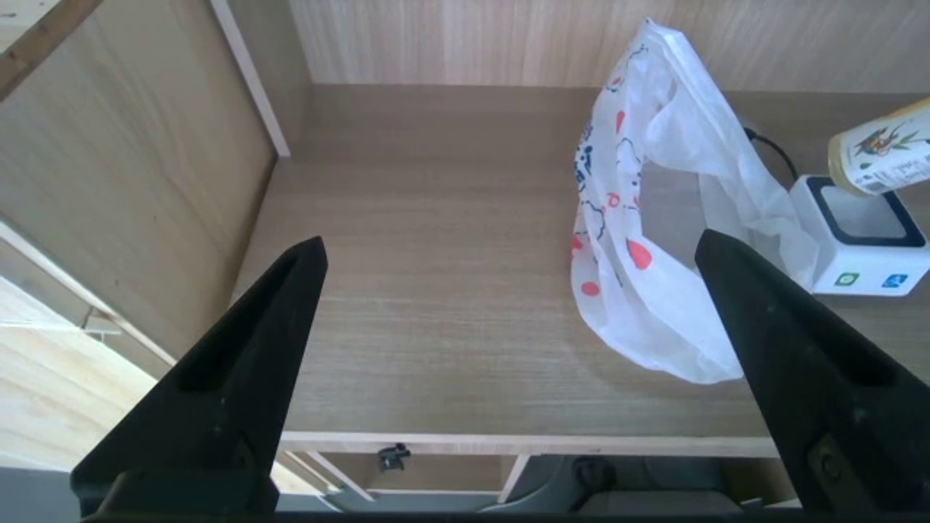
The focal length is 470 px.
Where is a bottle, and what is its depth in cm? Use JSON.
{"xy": [879, 153], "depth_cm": 38.3}
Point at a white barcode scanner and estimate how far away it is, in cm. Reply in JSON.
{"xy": [874, 260], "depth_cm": 39.0}
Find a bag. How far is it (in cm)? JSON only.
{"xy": [663, 124], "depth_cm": 49.3}
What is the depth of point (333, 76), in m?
0.586
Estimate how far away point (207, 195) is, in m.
0.411
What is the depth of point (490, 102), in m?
0.585
